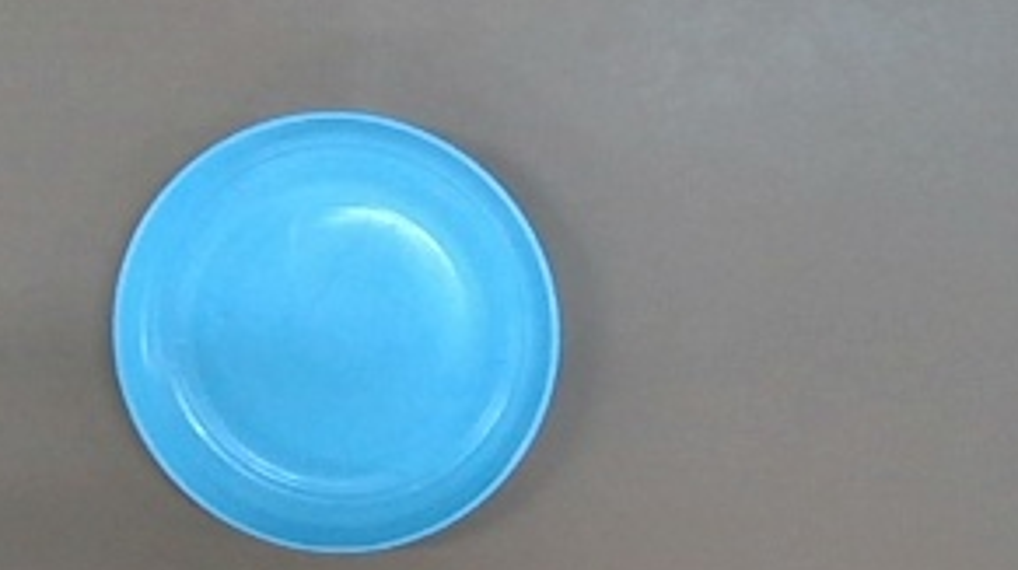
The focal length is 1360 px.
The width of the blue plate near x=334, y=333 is 20.0 centimetres.
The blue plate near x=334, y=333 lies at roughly 62.0 centimetres from the camera.
